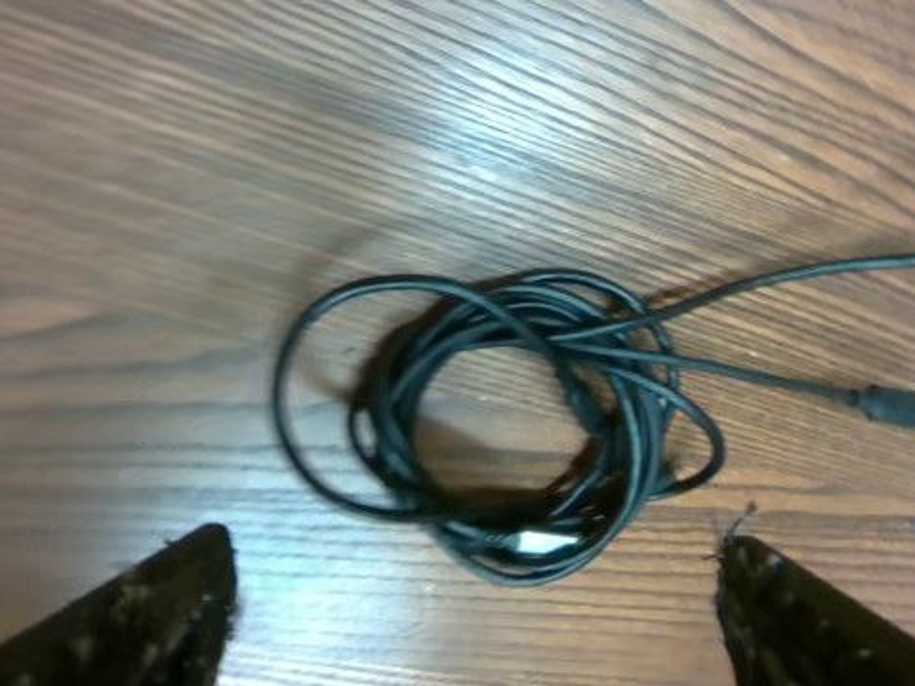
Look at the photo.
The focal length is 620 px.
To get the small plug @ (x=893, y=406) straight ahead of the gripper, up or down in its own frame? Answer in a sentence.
It's down.
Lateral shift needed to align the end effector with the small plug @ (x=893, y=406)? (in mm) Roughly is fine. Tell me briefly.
173 millimetres right, more or less.
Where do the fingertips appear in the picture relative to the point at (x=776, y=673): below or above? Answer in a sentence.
The fingertips appear above the point at (x=776, y=673) in the picture.
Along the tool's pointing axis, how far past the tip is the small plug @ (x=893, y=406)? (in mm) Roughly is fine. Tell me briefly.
Around 152 millimetres forward.
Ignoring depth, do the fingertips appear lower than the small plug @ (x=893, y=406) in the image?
Yes.
